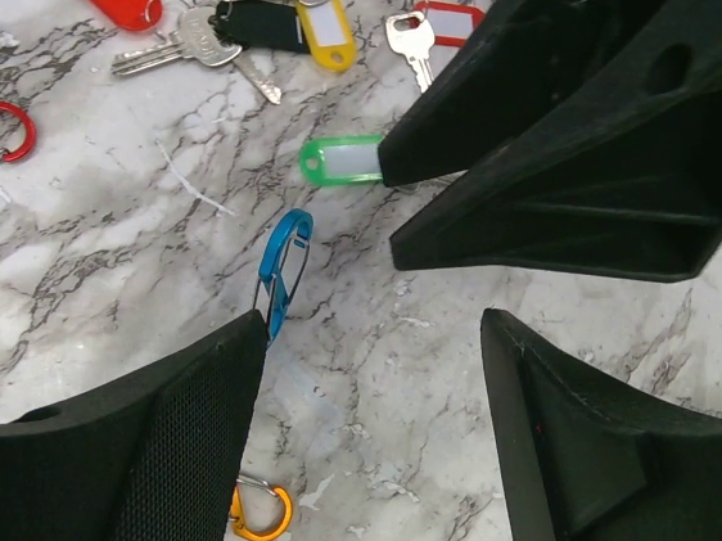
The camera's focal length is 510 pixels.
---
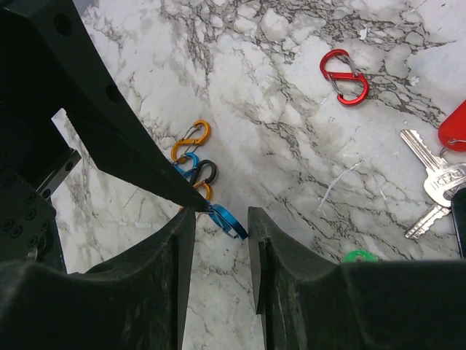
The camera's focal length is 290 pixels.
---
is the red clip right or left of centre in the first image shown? left
